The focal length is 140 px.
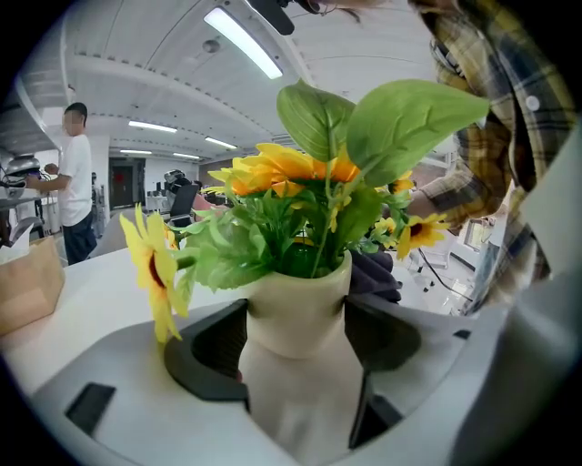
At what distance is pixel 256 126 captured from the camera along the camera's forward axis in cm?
331.7

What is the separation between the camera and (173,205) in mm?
1425

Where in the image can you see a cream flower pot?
[300, 305]

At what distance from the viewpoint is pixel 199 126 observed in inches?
116.54

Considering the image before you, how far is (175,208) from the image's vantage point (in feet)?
4.584

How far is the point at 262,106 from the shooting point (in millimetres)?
2397

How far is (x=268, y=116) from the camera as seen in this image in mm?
2826

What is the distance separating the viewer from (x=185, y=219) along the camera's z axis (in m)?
1.401

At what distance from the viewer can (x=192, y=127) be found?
2970mm

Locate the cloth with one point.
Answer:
[374, 272]
